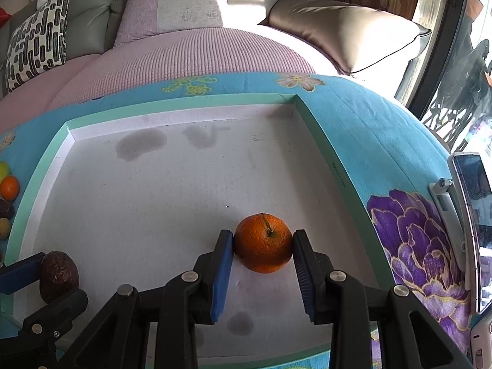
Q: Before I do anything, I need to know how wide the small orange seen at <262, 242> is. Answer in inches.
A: about 1.3 inches
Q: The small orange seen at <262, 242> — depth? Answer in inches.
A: about 4.5 inches
